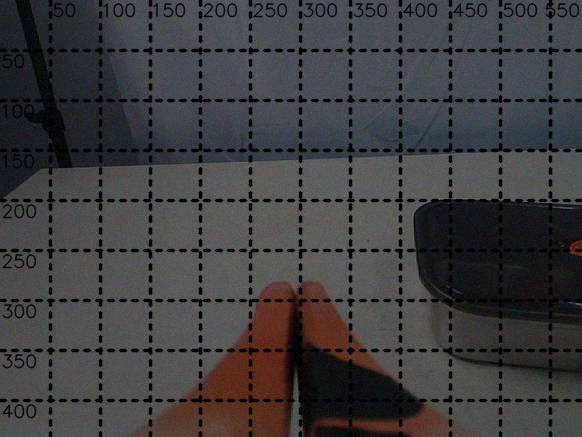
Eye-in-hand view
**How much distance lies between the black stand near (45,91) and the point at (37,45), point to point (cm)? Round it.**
Roughly 7 centimetres

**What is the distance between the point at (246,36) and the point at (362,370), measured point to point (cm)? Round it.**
Roughly 67 centimetres

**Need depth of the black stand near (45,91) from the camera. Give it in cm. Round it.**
Roughly 70 centimetres

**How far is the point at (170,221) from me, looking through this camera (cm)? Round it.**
Roughly 55 centimetres

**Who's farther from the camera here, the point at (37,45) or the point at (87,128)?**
The point at (87,128)

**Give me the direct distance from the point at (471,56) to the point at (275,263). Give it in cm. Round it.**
Roughly 45 centimetres

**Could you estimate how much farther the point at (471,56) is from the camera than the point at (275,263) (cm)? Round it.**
Roughly 21 centimetres

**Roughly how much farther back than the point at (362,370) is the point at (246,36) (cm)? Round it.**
Roughly 60 centimetres

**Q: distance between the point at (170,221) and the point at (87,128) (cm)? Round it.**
Roughly 35 centimetres

